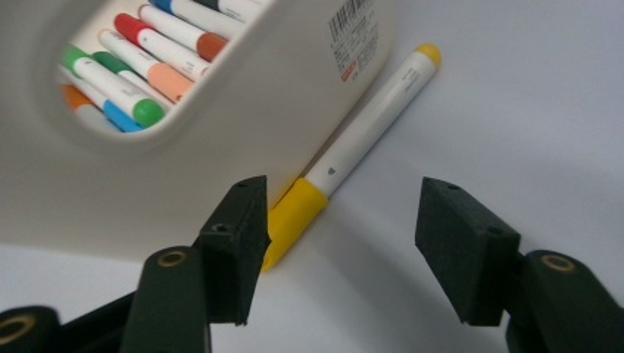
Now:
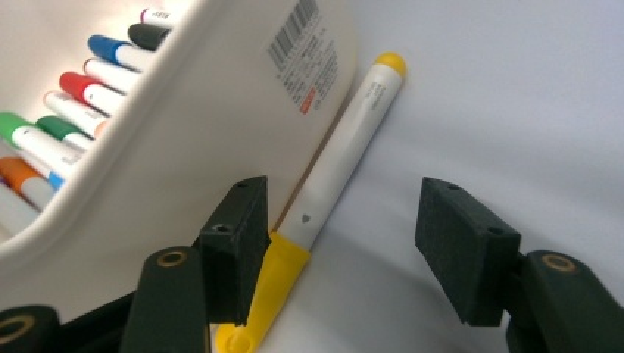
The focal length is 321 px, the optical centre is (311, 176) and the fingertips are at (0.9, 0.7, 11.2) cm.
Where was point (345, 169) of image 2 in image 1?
[371, 135]
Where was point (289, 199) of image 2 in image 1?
[319, 149]
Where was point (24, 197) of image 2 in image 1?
[78, 121]
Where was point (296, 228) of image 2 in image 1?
[322, 177]
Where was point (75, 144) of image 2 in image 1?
[130, 81]
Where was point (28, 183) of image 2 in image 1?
[82, 109]
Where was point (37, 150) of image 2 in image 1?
[96, 80]
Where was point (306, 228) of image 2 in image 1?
[330, 179]
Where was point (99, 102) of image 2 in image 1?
[152, 45]
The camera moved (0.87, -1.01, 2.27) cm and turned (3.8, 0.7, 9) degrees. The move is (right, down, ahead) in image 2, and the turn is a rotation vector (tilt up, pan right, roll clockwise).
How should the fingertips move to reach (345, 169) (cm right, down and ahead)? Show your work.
Same point in image 1: (371, 135)
Lens distortion: small
With the camera's turn undone = (371, 135) rotated by (-3.8, -0.7, -9) degrees = (361, 148)
Parallax in y = 148 − 169 = -21 px
Pixels from centre = 148 − 176 = -28 px
Depth = (focal length × move down − pixels from centre × move ahead) / parallax = (321 × (-1.01) − (-28) × 2.27) / (-21) = (-324.21 − (-63.56)) / (-21) = -260.65 / (-21) = 12.4 cm
Right of the camera = (x − centre x) × depth / focal length = (345 − 311) × 12.4 / 321 = 1.3 cm
Down from the camera = (y − centre y) × depth / focal length = (169 − 176) × 12.4 / 321 = -0.3 cm
Offset = (right, down, depth) − fingertips = (1.3, -0.3, 12.4) − (0.9, 0.7, 11.2) = (0.4, -1.0, 1.2) cm
Would the fingertips close on that exact spot? maybe
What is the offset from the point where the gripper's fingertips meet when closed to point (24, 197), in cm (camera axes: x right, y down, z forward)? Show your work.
Same point in image 1: (78, 121)
Lens distortion: small
With the camera's turn undone = (78, 121) rotated by (-3.8, -0.7, -9) degrees = (69, 180)
Parallax in x = 69 − 24 = 45 px
Pixels from centre = 69 − 311 = -242 px
Depth = (focal length × move right − pixels from centre × move ahead) / parallax = (321 × 0.87 − (-242) × 2.27) / 45 = (279.27 − (-549.34)) / 45 = 828.61 / 45 = 18.4 cm
Right of the camera ≈ -16.7 cm
Down from the camera ≈ 1.2 cm
Offset = (right, down, depth) − fingertips = (-16.7, 1.2, 18.4) − (0.9, 0.7, 11.2) = (-17.6, 0.5, 7.2) cm
Would the fingertips close on that exact spot? no
